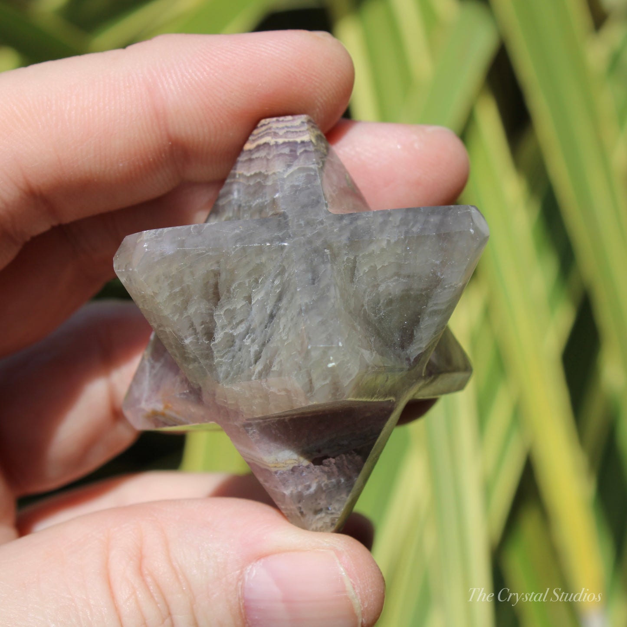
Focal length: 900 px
Query: Give your best guess for how wide the fluorite crystal at (300, 319) is. No need to be exact.
Result: About 53 millimetres.
Query: Give the depth of the fluorite crystal at (300, 319) relative to the camera. No need to be exact.
Result: About 128 millimetres.
